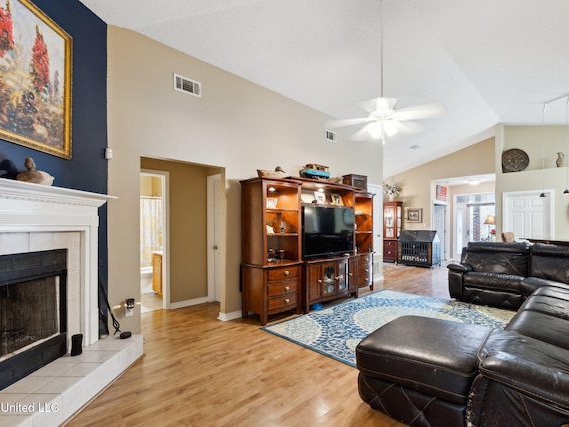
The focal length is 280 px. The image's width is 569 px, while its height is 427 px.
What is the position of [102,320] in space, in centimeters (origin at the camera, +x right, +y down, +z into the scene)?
(-174, 103, 277)

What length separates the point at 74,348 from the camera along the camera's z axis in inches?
91.7

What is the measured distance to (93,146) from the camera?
108 inches

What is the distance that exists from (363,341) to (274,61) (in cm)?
336

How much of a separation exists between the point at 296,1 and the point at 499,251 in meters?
4.77

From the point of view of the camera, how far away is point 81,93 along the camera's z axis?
103 inches

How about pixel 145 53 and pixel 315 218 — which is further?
pixel 315 218

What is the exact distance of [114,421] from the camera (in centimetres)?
187

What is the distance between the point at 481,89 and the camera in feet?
16.6

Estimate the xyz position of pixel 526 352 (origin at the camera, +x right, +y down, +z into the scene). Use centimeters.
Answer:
(146, 84, 168)

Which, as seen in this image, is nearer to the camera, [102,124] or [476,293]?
[102,124]

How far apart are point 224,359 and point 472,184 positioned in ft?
33.1

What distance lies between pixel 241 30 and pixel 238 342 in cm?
337

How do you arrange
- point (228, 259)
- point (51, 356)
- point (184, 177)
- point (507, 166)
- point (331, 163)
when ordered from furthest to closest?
point (507, 166) → point (331, 163) → point (184, 177) → point (228, 259) → point (51, 356)

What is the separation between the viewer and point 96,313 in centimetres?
257

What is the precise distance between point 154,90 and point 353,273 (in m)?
3.90

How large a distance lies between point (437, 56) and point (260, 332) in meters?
4.34

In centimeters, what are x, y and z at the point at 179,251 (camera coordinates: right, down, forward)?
(-162, 59, 443)

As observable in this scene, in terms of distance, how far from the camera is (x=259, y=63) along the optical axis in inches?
144

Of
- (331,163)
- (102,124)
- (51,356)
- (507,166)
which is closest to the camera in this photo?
(51,356)

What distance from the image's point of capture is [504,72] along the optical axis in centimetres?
436

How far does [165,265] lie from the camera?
425 centimetres

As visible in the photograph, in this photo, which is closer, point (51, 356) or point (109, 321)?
point (51, 356)
